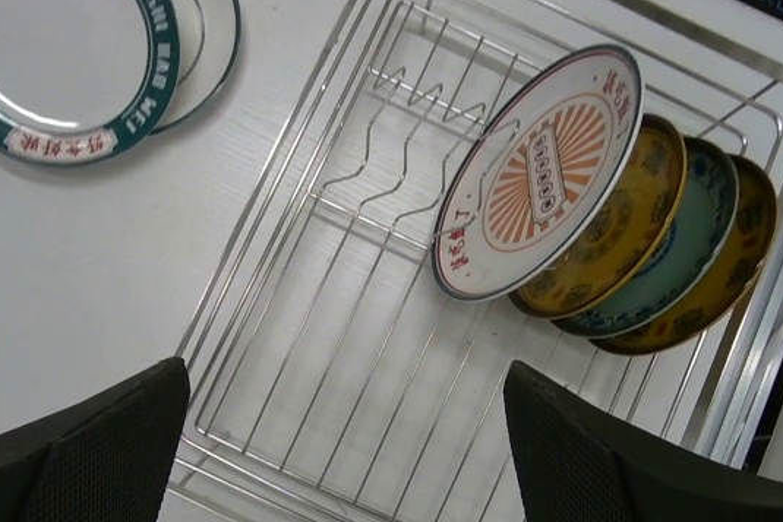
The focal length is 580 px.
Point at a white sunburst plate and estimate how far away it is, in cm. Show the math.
Location: (546, 164)
Edge pixels: (450, 295), (628, 52)
Apparent span = sqrt((628 - 450)^2 + (295 - 52)^2) = 301 px
Physical span: about 17.3 cm
Depth = focal length * physical span / apparent span = 580 * 17.3 / 301 = 33.3 cm
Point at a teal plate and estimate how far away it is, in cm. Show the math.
Location: (685, 255)
Edge pixels: (602, 338), (729, 159)
Apparent span = sqrt((729 - 602)^2 + (338 - 159)^2) = 219 px
Physical span: about 12.9 cm
Depth = focal length * physical span / apparent span = 580 * 12.9 / 219 = 34.2 cm
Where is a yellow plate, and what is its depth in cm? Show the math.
Location: (624, 234)
Edge pixels: (549, 318), (682, 138)
Apparent span = sqrt((682 - 549)^2 + (318 - 138)^2) = 224 px
Physical span: about 13.0 cm
Depth = focal length * physical span / apparent span = 580 * 13.0 / 224 = 33.7 cm
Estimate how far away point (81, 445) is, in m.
0.094
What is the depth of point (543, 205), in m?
0.346
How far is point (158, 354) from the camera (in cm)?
44.3
